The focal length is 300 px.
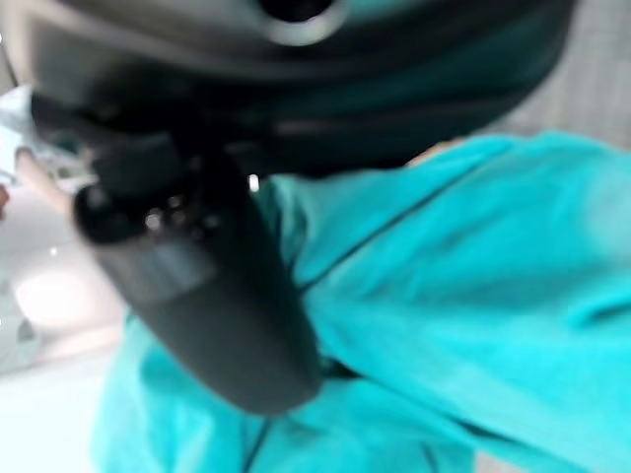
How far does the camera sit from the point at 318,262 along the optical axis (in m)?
0.082

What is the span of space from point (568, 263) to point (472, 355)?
35mm

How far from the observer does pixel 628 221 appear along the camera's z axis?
0.077 metres

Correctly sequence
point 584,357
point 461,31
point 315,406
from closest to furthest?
point 461,31 < point 584,357 < point 315,406

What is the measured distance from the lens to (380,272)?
0.266 ft

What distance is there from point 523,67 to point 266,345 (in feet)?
0.252

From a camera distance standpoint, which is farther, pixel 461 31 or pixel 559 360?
pixel 559 360

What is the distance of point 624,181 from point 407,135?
68 mm

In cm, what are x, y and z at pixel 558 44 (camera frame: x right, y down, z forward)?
(4.3, -3.6, 5.2)

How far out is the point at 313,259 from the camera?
0.267ft

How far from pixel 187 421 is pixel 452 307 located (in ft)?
0.289

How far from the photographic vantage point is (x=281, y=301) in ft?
0.229

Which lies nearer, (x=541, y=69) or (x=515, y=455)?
(x=541, y=69)

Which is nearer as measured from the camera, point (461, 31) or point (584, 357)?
point (461, 31)

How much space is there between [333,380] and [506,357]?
5.2cm

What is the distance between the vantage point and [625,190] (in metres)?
0.081

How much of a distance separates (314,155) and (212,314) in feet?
0.138

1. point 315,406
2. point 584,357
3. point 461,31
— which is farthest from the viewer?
point 315,406

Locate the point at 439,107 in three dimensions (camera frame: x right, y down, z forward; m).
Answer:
(0.025, -0.028, 0.060)

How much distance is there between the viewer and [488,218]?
84 mm

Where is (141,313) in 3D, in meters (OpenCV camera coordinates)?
(-0.037, 0.014, 0.063)

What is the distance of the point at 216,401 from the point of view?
9.6 centimetres

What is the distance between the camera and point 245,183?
61 mm
